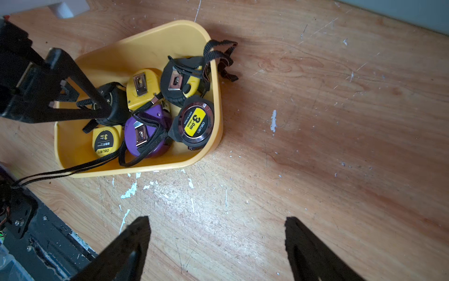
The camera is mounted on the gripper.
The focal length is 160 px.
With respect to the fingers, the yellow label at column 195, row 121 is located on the left.
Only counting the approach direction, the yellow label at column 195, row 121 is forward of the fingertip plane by 11.3 cm.
